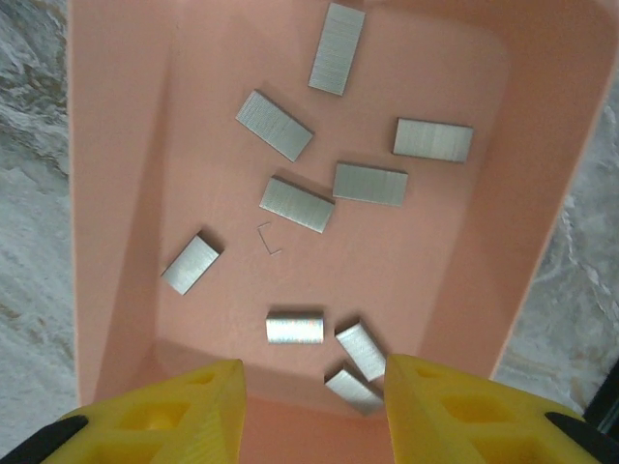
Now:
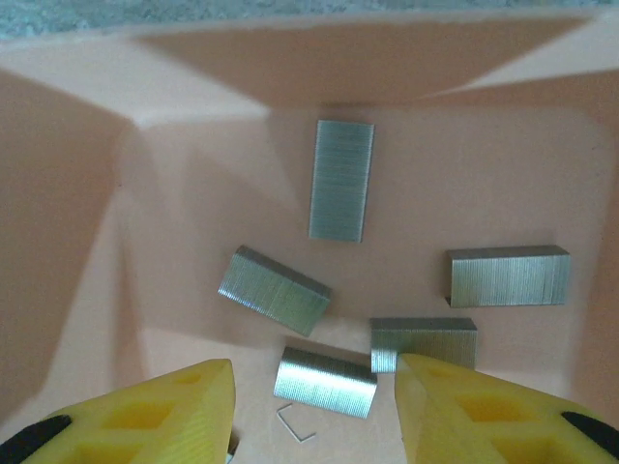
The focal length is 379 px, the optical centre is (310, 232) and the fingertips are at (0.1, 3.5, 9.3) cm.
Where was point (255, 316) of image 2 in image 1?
[257, 140]
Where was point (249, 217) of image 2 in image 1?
[267, 66]
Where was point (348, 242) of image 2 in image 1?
[334, 93]
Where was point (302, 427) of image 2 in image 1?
[273, 242]
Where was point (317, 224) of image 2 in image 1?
[315, 77]
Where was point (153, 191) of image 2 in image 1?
[201, 35]
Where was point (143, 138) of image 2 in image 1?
out of view
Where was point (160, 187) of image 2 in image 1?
[207, 32]
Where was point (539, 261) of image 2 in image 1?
[452, 132]
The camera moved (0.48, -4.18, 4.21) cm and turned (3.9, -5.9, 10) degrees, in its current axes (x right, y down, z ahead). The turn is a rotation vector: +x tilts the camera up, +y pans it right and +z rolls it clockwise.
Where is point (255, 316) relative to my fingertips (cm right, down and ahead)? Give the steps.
In image 1: (257, 140)
Lens distortion: small
Without the rotation = (257, 140) rotated by (-3.9, 5.9, -10) degrees = (284, 175)
Disparity in y = 175 - 316 = -141 px
Pixels from centre = 175 - 232 = -57 px
Depth = (focal length * move down - pixels from centre * move ahead) / disparity = (379 * (-4.18) - (-57) * 4.21) / (-141) = (-1584.22 - (-239.97)) / (-141) = -1344.25 / (-141) = 9.5 cm
Right of the camera = (x - centre x) * depth / focal length = (255 - 310) * 9.5 / 379 = -1.4 cm
Down from the camera = (y - centre y) * depth / focal length = (316 - 232) * 9.5 / 379 = 2.1 cm
Offset = (right, down, depth) - fingertips = (-1.4, 2.1, 9.5) - (0.1, 3.5, 9.3) = (-1.5, -1.4, 0.2) cm
Between the fingers? maybe
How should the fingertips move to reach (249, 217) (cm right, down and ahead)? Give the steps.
In image 1: (267, 66)
Lens distortion: small
Without the rotation = (267, 66) rotated by (-3.9, 5.9, -10) degrees = (282, 103)
Disparity in y = 103 - 217 = -114 px
Pixels from centre = 103 - 232 = -129 px
Depth = (focal length * move down - pixels from centre * move ahead) / disparity = (379 * (-4.18) - (-129) * 4.21) / (-114) = (-1584.22 - (-543.09)) / (-114) = -1041.13 / (-114) = 9.1 cm
Right of the camera = (x - centre x) * depth / focal length = (249 - 310) * 9.1 / 379 = -1.5 cm
Down from the camera = (y - centre y) * depth / focal length = (217 - 232) * 9.1 / 379 = -0.4 cm
Offset = (right, down, depth) - fingertips = (-1.5, -0.4, 9.1) - (0.1, 3.5, 9.3) = (-1.6, -3.9, -0.2) cm
Between the fingers? no
